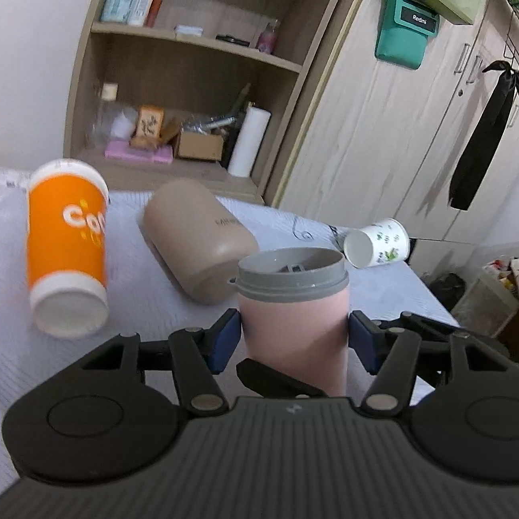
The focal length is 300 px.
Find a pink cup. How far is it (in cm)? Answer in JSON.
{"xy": [292, 292], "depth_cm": 13.0}
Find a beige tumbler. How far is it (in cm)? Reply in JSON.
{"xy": [199, 238], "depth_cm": 22.1}
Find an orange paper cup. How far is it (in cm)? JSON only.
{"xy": [68, 191], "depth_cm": 18.6}
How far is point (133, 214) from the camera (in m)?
0.293
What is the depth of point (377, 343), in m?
0.110
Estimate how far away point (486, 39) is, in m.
0.566
